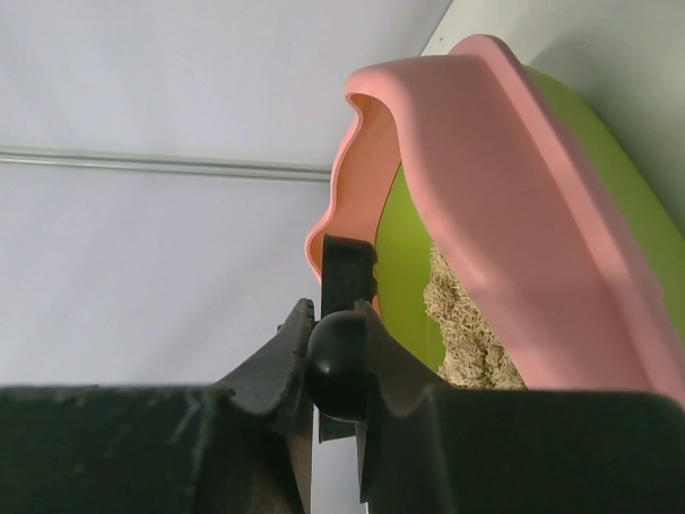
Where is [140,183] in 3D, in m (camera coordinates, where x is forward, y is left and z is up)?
(0.873, 0.403, 0.147)

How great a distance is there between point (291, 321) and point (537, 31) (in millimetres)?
336

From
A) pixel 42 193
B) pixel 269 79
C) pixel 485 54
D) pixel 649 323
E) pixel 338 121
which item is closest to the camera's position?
pixel 649 323

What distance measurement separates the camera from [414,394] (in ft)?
0.241

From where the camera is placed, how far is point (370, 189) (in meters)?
0.406

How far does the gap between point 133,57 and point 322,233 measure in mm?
407

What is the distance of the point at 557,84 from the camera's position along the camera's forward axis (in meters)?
0.266

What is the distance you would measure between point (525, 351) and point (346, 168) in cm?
24.0

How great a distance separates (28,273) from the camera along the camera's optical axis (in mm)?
787

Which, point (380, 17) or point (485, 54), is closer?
point (485, 54)

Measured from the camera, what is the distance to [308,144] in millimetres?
839

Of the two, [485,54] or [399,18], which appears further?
[399,18]

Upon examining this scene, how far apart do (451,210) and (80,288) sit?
2.658ft

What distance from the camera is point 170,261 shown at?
0.853 m

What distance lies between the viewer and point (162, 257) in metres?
0.852

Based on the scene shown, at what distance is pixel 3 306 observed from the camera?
0.765 m

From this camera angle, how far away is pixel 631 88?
255mm

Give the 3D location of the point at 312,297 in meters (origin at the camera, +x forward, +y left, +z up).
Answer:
(0.907, 0.062, -0.084)

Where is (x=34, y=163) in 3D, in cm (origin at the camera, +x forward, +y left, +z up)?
(82.7, 58.7, 17.9)

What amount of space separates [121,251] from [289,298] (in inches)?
13.20

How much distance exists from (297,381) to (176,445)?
0.053 meters

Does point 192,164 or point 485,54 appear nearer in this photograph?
point 485,54

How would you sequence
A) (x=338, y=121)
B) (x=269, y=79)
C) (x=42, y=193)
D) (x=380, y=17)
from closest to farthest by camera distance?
(x=380, y=17) < (x=269, y=79) < (x=338, y=121) < (x=42, y=193)
